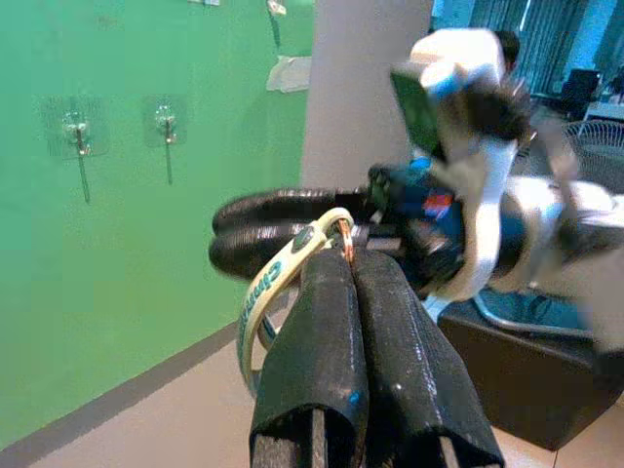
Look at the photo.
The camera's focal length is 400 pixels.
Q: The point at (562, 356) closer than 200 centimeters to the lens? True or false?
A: True.
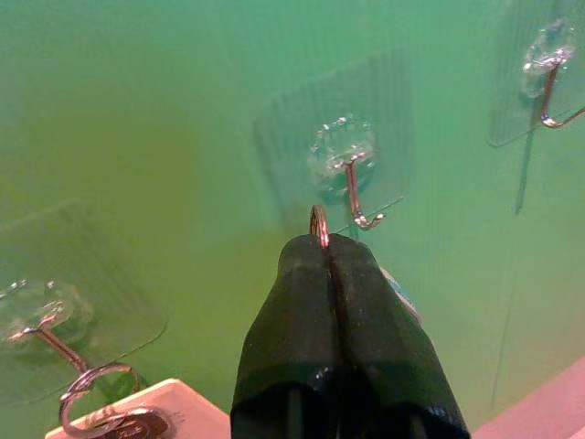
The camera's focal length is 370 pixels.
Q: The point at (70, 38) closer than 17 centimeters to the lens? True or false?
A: True.
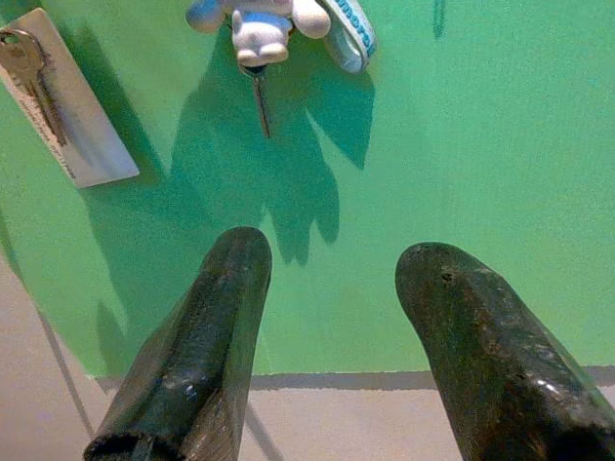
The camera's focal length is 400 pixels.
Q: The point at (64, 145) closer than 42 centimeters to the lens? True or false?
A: True.
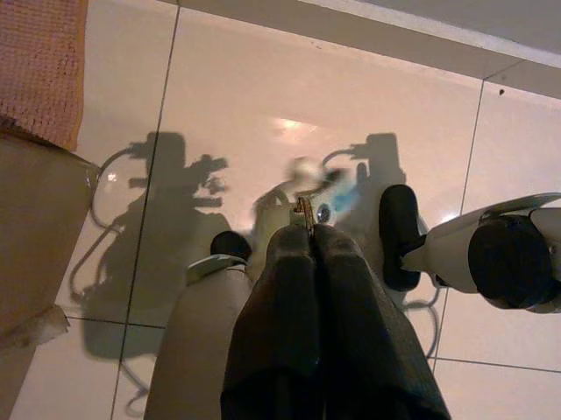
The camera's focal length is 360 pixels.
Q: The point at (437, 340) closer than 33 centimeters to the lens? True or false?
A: False.
